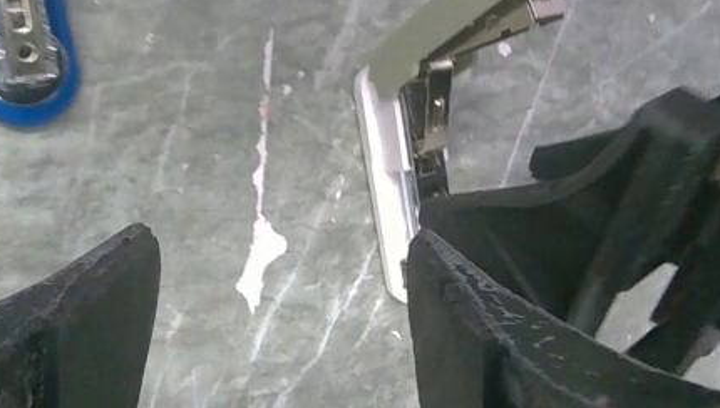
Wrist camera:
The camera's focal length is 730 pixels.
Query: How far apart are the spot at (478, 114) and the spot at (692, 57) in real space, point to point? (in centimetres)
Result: Approximately 14.5cm.
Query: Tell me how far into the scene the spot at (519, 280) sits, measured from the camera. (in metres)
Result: I'd estimate 0.234m.
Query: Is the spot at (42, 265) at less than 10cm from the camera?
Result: No.
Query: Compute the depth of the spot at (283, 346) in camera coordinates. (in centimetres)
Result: 30.6cm from the camera.
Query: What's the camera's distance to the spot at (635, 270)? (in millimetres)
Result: About 190mm from the camera.
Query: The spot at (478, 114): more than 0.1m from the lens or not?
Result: Yes.
